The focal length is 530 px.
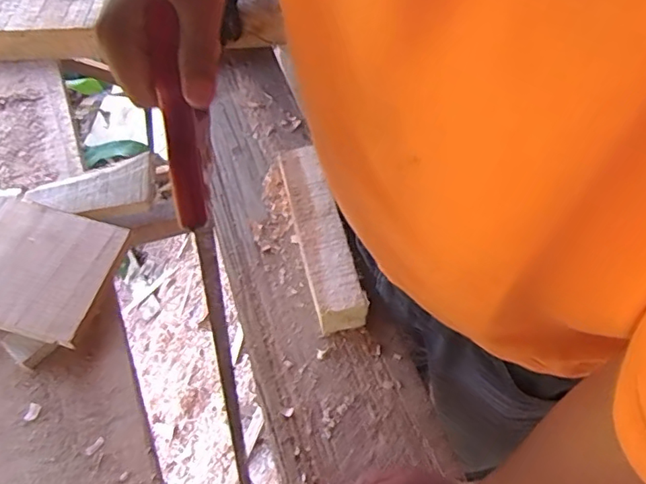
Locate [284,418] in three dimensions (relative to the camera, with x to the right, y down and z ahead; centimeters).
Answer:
(-3.6, 16.8, 50.4)

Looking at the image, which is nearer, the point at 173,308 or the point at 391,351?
the point at 391,351

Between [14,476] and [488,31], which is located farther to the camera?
[14,476]

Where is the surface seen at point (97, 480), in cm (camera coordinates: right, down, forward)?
(-20.3, 21.6, 48.0)

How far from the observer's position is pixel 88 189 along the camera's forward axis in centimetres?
65.7

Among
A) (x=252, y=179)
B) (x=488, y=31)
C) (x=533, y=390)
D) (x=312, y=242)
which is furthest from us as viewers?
(x=252, y=179)

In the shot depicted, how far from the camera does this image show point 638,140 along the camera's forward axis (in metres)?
0.141

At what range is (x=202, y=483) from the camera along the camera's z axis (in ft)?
3.842

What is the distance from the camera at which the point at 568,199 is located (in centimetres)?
18.0

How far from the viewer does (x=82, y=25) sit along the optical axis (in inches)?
32.70

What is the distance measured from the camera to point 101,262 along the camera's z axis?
56.8 centimetres

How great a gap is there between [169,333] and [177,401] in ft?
0.808

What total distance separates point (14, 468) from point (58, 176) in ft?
1.229

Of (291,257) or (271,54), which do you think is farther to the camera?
(271,54)

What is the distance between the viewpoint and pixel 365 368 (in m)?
0.527

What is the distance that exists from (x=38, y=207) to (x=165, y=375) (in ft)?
3.145

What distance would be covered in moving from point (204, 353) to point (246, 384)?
0.587ft

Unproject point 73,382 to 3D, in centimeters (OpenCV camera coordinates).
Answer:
(-25.3, 14.3, 53.6)

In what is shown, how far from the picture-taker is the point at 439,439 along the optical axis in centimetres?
48.3

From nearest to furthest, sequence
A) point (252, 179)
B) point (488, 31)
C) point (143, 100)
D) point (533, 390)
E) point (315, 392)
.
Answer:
1. point (488, 31)
2. point (143, 100)
3. point (533, 390)
4. point (315, 392)
5. point (252, 179)

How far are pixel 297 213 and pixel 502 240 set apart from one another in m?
0.383

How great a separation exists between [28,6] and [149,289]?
3.358 feet

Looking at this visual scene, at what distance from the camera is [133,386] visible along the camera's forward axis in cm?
53.4
